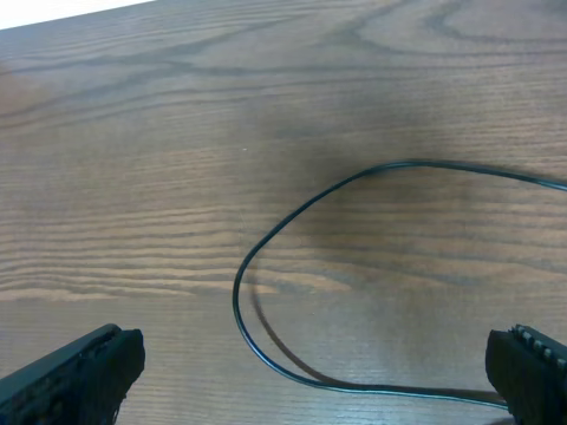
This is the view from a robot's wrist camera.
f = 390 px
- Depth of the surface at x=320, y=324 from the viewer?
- roughly 11.8 in
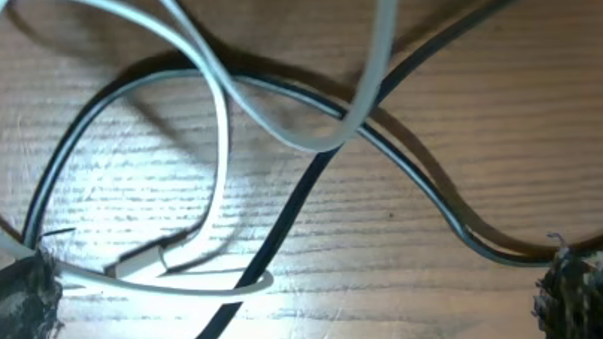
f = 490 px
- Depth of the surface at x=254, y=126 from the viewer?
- roughly 6.4 in
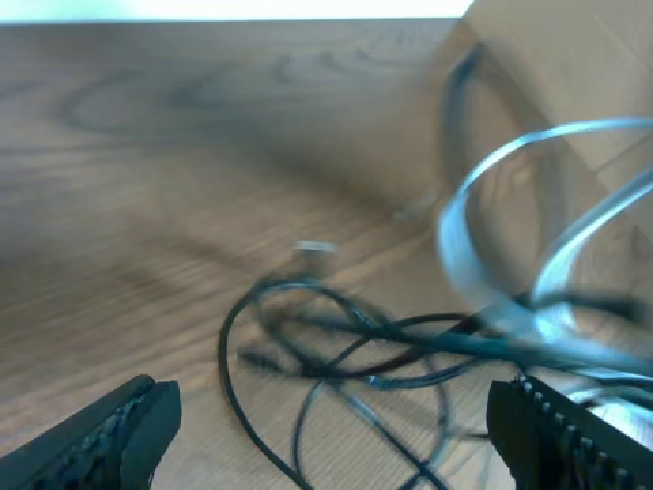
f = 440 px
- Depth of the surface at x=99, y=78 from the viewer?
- roughly 15.7 in
